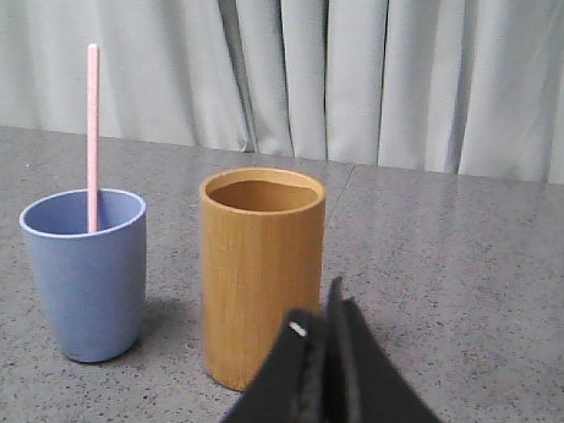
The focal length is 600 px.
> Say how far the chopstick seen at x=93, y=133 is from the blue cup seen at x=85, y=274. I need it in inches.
Approx. 4.3 inches
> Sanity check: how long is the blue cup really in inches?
Approx. 4.8 inches
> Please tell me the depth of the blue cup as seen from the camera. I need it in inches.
Approx. 15.1 inches
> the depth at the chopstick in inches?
Approx. 17.2 inches
